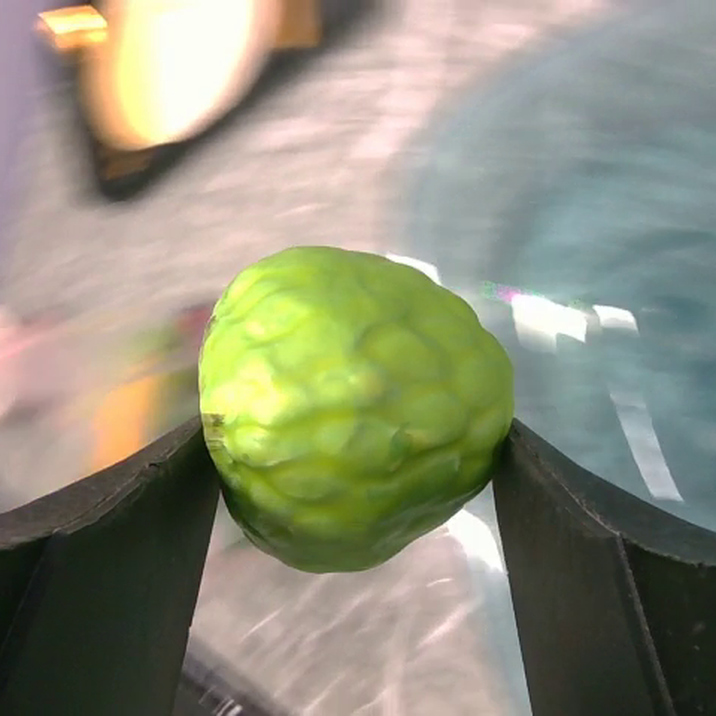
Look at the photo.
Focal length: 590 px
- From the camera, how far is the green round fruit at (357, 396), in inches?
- roughly 4.2 in
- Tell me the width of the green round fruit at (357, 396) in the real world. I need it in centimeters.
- roughly 6.6 cm
